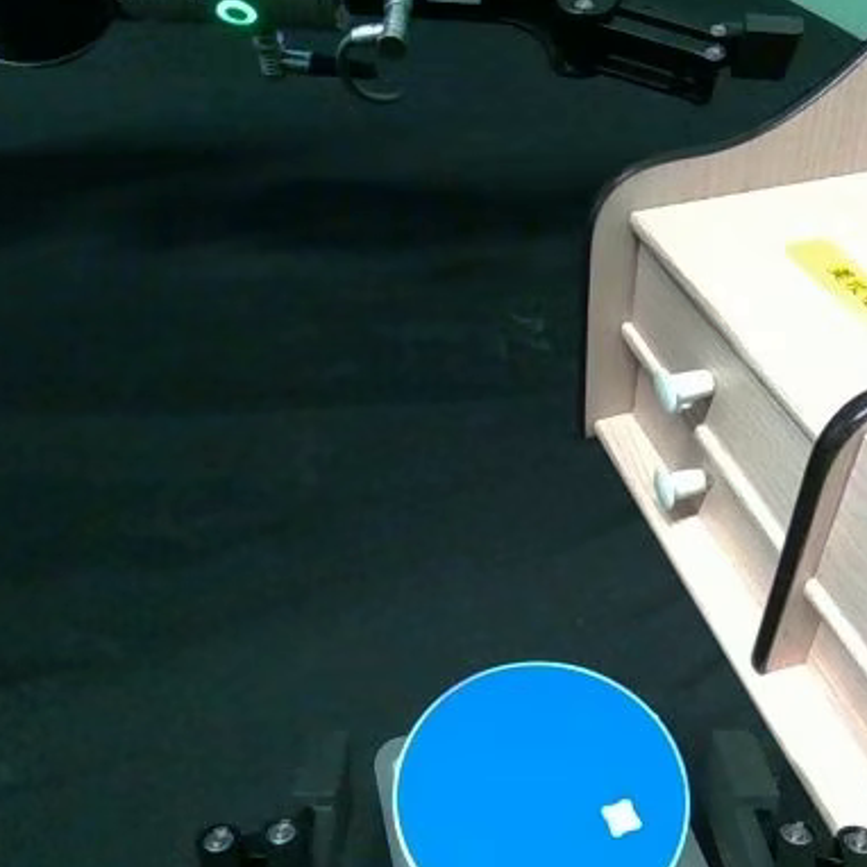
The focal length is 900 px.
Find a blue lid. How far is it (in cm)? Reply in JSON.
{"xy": [543, 800], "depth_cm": 15.7}
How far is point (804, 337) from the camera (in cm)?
20.9
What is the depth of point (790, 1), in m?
0.649
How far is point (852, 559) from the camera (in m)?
0.188
